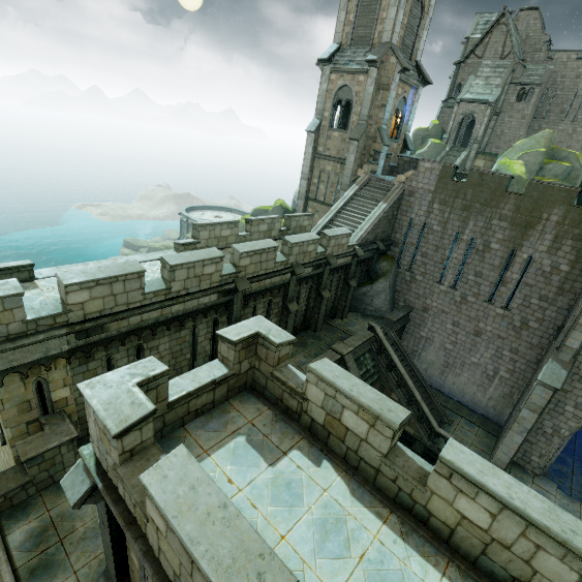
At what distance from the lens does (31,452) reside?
30.4ft

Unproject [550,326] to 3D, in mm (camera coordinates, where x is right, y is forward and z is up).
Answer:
(14926, 18557, -2026)

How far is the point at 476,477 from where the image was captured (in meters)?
4.86

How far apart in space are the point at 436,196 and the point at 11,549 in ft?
79.7

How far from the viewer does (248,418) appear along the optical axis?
731cm

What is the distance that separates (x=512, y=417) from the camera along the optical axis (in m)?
18.3

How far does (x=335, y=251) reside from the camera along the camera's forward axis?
60.8 ft

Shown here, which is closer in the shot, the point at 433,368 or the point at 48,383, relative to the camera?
the point at 48,383

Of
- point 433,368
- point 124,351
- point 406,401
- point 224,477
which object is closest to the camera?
point 224,477

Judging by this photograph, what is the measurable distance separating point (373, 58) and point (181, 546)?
26.5m

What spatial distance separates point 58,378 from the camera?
10159 mm

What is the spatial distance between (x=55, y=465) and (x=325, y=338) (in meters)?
13.3

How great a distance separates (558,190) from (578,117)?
36762 millimetres

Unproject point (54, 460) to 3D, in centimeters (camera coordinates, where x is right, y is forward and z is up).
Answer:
(-683, 975, -490)

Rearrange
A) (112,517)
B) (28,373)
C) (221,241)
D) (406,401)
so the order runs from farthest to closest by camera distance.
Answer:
1. (406,401)
2. (221,241)
3. (28,373)
4. (112,517)

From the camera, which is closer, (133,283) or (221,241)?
(133,283)

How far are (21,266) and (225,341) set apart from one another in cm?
845

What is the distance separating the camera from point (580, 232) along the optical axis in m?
16.8

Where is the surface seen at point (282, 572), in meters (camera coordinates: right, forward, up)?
(-0.08, 3.47, -2.96)

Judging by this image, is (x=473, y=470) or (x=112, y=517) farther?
(x=112, y=517)

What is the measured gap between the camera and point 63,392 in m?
10.4

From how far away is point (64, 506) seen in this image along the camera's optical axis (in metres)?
9.57

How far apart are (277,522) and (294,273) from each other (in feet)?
38.0
